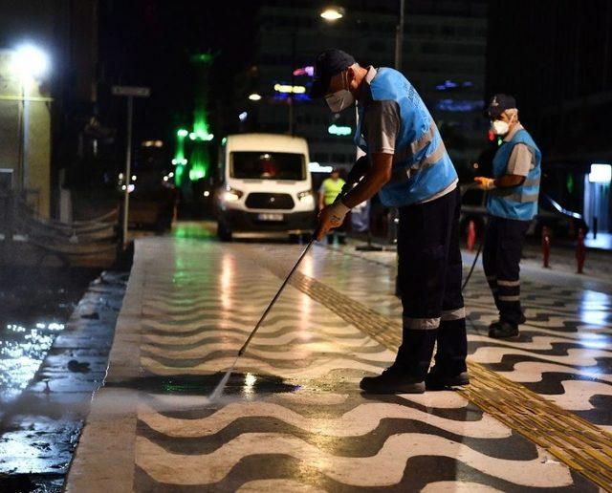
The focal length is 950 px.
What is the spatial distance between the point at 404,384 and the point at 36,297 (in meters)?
9.14

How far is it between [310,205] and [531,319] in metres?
14.5

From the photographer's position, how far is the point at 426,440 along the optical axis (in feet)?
13.3

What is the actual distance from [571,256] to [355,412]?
1953 cm

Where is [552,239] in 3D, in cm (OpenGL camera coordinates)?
(791, 23, -3055)

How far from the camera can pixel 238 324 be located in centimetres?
789

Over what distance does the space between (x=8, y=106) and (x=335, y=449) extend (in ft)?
71.0

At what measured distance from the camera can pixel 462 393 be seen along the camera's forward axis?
16.6 ft

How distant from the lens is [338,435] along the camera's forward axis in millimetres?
4121

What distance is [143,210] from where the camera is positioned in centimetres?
2875

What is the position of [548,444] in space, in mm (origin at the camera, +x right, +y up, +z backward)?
(1028, -842, -4035)

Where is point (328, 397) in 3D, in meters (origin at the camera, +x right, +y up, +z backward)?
(0.11, -0.78, -4.86)

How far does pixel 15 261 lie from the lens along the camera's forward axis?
17.5 m

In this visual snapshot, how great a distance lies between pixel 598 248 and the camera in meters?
28.5

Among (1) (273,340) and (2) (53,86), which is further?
(2) (53,86)

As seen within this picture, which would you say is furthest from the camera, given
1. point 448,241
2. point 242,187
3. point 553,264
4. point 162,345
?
point 242,187

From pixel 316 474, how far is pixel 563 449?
112 cm

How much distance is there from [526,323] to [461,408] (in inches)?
149

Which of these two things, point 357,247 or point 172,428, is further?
point 357,247

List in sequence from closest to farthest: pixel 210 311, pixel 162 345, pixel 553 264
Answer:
pixel 162 345 < pixel 210 311 < pixel 553 264

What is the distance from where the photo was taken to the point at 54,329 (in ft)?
33.4

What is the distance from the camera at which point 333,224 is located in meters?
4.89

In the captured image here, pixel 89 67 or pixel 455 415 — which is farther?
pixel 89 67
